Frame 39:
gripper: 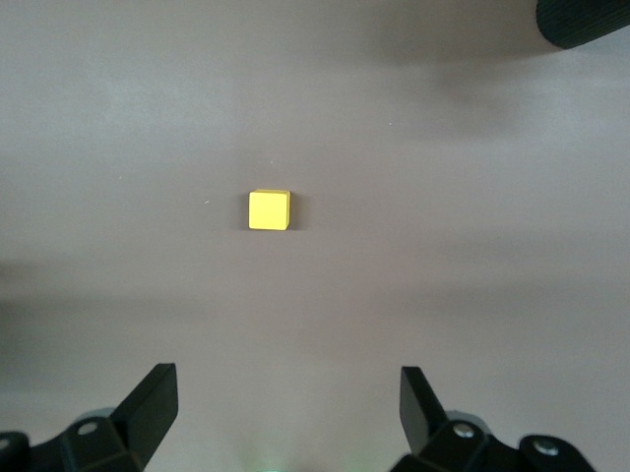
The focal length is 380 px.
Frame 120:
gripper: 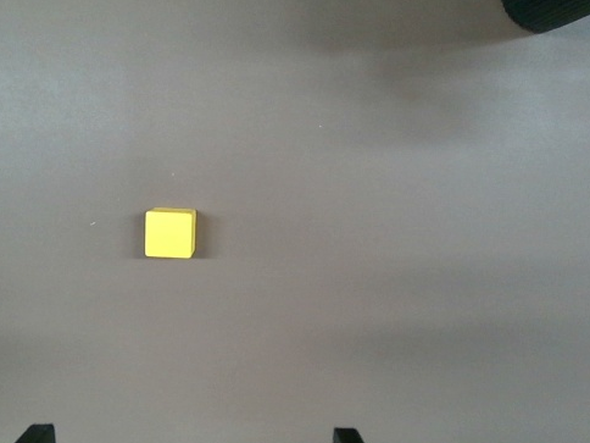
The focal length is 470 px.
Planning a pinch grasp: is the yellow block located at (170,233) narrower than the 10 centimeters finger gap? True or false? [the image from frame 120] True.
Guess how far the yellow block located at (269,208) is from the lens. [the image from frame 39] The distance between the lens and the yellow block located at (269,208) is 51.2 centimeters.
